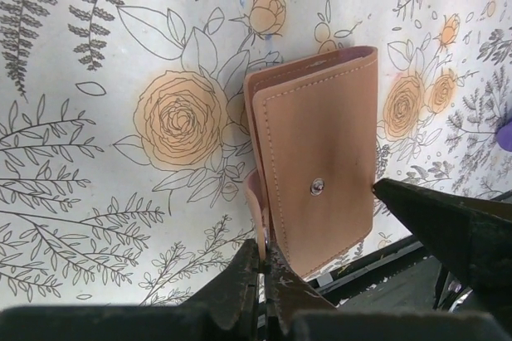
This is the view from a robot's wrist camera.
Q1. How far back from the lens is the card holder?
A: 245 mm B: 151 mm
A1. B: 151 mm

